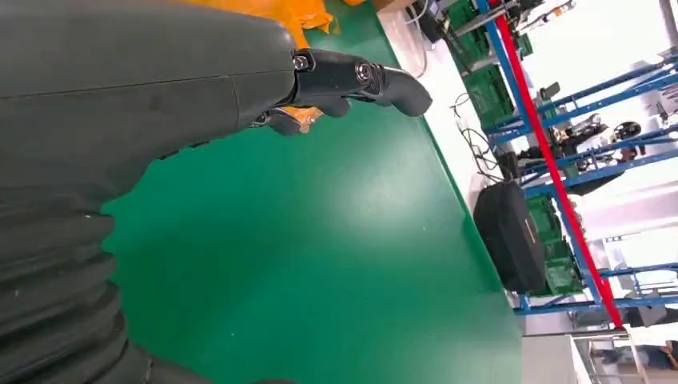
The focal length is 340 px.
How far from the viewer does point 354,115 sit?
559 mm

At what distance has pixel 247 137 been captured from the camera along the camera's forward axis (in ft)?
1.18

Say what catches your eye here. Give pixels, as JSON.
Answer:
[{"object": "green table", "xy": [320, 240]}]
